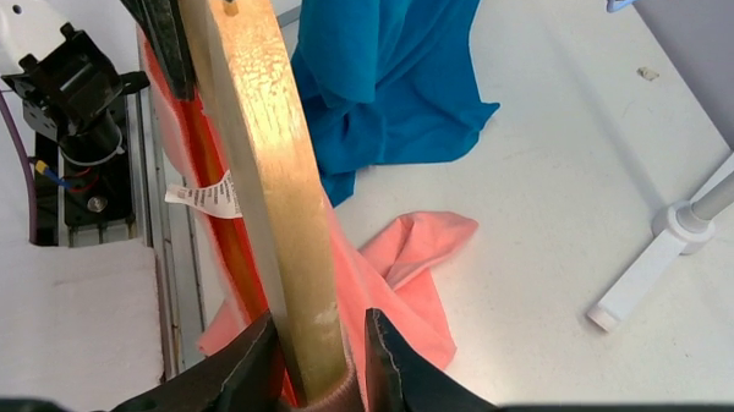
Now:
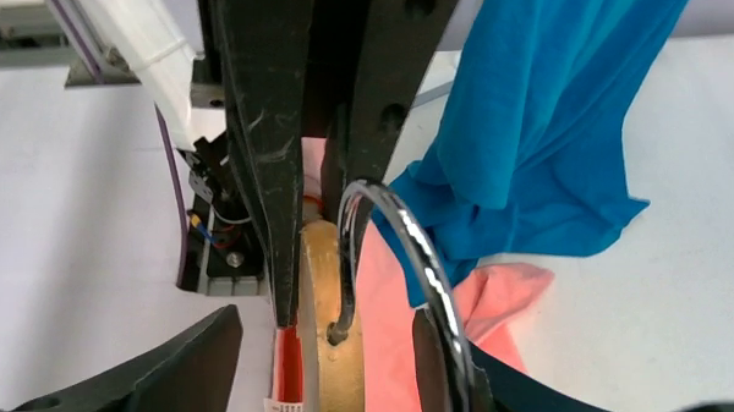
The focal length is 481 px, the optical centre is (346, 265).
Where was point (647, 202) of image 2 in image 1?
[498, 104]
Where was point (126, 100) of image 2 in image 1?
out of view
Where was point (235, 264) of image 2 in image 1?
[98, 209]
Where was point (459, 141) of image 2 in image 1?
[321, 30]
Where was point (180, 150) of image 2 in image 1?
[6, 79]
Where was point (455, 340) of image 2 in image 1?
moved
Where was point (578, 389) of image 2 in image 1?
[459, 278]
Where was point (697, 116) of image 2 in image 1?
[529, 29]
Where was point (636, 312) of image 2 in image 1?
[500, 204]
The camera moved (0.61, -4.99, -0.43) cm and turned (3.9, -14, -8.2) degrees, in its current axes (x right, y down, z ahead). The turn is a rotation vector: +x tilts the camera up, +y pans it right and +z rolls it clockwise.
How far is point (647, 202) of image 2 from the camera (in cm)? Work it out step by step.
Match in image 1: (498, 104)
Lens distortion: small
Without the rotation = (498, 104) rotated by (-3.9, 14, 8.2) degrees = (659, 157)
Shift in y = 157 − 202 = -45 px
Pixels from centre = 157 − 265 = -108 px
Depth = (focal length × move down − pixels from centre × move ahead) / shift = (481 × (-4.99) − (-108) × (-0.43)) / (-45) = (-2400.19 − 46.44) / (-45) = -2446.63 / (-45) = 54.4 cm
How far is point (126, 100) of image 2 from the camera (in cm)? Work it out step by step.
Match in image 1: out of view, so can't triangulate
Estimated depth ≈ 73.5 cm
